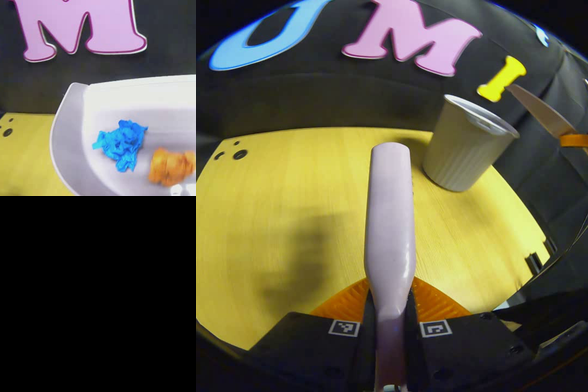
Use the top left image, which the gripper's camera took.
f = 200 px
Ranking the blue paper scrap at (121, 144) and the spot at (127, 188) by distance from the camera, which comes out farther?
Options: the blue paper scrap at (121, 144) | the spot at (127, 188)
the blue paper scrap at (121, 144)
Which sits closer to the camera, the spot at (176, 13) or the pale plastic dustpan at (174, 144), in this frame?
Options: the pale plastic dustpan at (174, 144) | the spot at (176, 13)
the pale plastic dustpan at (174, 144)
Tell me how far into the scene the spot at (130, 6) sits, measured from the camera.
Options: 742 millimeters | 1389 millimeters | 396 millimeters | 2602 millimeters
396 millimeters
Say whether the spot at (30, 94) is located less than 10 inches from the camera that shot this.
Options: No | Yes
No
